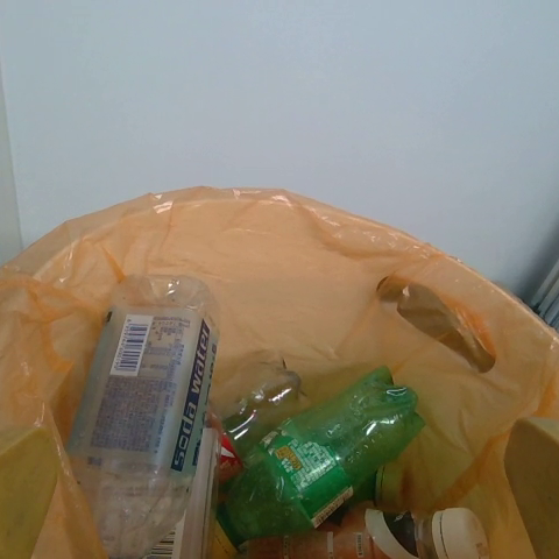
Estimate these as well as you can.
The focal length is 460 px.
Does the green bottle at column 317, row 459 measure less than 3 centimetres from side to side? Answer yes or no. No.
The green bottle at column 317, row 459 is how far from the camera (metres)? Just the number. 0.270
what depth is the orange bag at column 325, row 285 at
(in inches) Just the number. 12.8
